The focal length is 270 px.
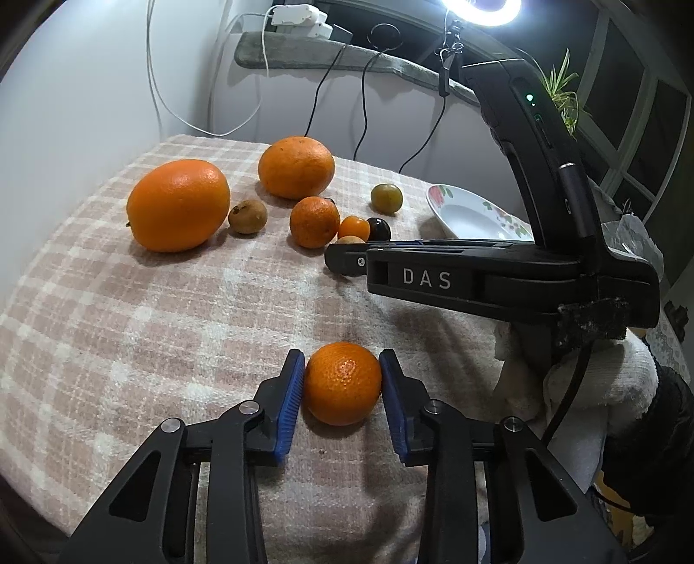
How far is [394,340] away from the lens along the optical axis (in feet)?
0.513

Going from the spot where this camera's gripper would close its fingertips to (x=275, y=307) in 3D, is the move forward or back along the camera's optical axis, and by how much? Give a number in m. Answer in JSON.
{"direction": "forward", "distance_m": 0.021}

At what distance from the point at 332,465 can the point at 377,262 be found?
9.0 cm

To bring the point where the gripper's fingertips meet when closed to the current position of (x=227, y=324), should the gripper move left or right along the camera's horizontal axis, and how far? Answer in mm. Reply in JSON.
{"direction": "left", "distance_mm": 62}

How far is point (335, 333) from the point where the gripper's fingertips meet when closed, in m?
0.022

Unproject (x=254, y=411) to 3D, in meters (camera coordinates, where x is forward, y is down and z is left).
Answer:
(0.073, 0.038, 0.027)

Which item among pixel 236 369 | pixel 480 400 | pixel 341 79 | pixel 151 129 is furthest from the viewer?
pixel 341 79

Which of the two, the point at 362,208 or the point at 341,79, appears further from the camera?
the point at 341,79

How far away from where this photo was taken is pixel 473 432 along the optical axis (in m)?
0.067

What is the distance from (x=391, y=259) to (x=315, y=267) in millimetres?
94

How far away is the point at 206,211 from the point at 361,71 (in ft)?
1.486

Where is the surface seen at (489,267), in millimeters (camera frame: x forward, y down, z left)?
(71, -7, -44)

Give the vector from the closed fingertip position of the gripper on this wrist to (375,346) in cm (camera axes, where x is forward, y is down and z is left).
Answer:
(2.0, -0.1, -1.9)

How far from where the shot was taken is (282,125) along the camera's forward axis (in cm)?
46.7

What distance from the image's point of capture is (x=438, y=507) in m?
0.040

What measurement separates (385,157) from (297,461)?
57.5cm

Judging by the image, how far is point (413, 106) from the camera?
437 millimetres

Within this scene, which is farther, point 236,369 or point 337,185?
point 337,185

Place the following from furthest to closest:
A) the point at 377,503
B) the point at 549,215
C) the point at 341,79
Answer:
the point at 341,79, the point at 377,503, the point at 549,215

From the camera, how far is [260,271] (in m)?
0.168

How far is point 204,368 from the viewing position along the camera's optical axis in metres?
0.114

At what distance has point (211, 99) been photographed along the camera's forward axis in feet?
1.321

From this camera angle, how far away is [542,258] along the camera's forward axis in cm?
6.3

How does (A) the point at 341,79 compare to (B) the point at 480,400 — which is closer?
(B) the point at 480,400

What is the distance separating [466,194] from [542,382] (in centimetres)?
28.3

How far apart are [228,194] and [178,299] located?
8.0 cm

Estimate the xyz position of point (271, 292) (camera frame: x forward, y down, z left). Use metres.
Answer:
(0.158, 0.002, 0.043)
